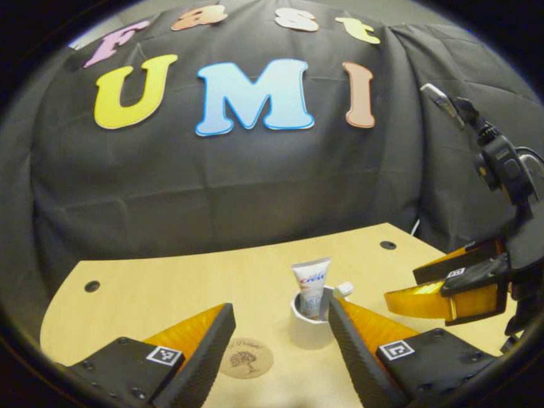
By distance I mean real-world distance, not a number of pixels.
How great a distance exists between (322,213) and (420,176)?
24.06 inches

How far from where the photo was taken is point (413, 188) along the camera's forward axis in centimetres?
82.0

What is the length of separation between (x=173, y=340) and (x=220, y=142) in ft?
1.976

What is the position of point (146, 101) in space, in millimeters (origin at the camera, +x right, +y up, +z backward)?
(-406, 382, -469)

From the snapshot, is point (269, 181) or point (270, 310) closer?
point (270, 310)

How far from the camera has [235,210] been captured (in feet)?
2.163

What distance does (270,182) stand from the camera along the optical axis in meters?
0.658

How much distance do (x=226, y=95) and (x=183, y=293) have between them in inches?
25.66

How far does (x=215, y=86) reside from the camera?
1.701 ft

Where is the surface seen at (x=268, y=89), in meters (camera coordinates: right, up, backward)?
(-0.015, 0.429, -0.558)

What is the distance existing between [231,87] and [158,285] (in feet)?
2.271

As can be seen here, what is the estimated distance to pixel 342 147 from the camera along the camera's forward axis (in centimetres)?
67.9

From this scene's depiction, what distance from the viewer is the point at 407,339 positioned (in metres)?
0.055

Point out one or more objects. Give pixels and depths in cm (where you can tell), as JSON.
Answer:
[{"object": "wooden desktop", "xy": [158, 297], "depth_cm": 38.0}, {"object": "round cork coaster", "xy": [246, 358]}, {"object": "toothpaste tube", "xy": [311, 283]}, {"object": "white cup", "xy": [308, 331]}]

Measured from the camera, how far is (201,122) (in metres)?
0.547

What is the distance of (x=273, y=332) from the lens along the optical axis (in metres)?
0.291

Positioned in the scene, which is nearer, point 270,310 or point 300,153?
point 270,310
